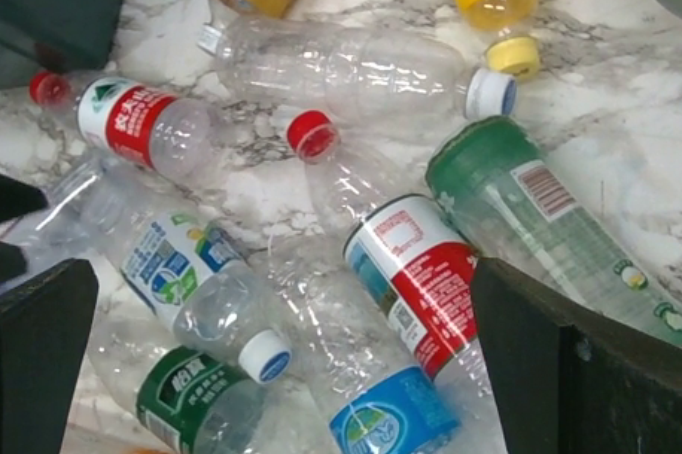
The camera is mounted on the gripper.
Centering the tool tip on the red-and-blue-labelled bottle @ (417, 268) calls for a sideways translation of 6.7cm right.
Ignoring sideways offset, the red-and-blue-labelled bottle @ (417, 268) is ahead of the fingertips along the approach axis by 10.8cm.
